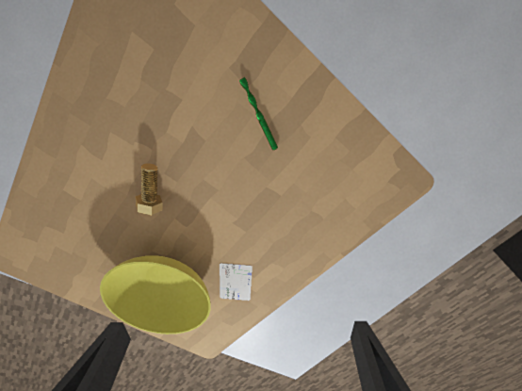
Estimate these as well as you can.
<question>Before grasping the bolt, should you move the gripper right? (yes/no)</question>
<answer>no</answer>
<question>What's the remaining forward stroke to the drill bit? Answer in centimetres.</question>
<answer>29.1</answer>
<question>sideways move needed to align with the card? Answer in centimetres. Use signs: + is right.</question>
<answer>-5.5</answer>
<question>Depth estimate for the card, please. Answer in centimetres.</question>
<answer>50.3</answer>
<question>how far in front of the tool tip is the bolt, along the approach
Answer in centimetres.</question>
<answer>27.8</answer>
